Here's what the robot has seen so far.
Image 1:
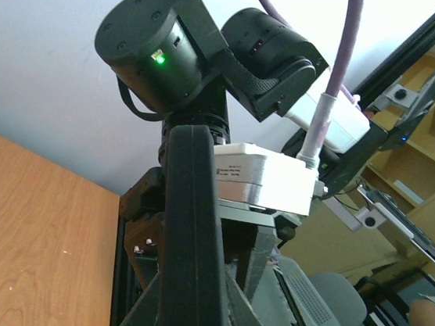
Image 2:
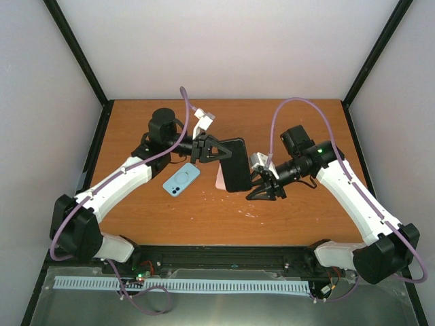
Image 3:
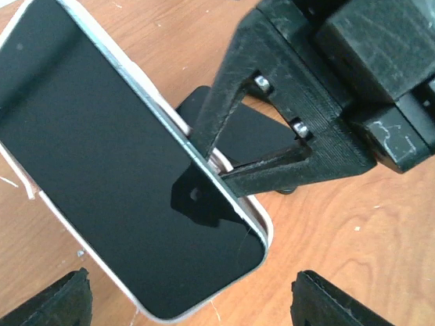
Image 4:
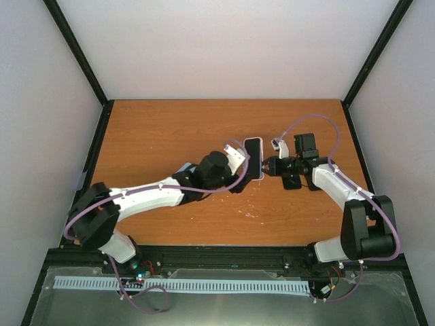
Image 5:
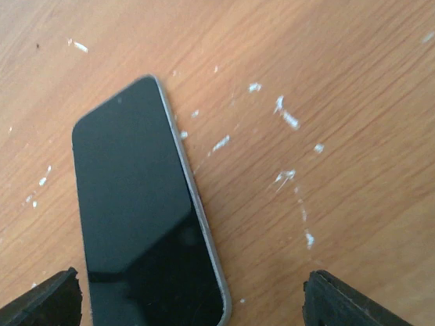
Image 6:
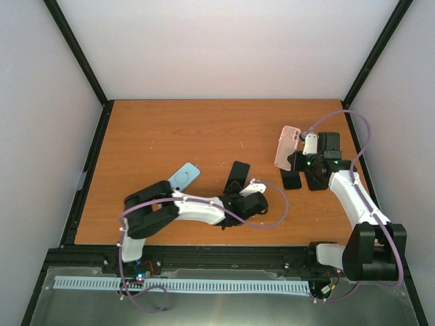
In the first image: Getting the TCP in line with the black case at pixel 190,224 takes 0.1 centimetres to the left and 3.2 centimetres up.
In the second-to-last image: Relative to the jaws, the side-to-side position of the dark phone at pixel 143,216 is 2.4 centimetres to the left.
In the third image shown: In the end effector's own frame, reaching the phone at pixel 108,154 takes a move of 3.7 centimetres to the left, 2.4 centimetres up and 5.6 centimetres forward.
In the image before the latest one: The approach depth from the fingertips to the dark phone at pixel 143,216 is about 6.1 centimetres.
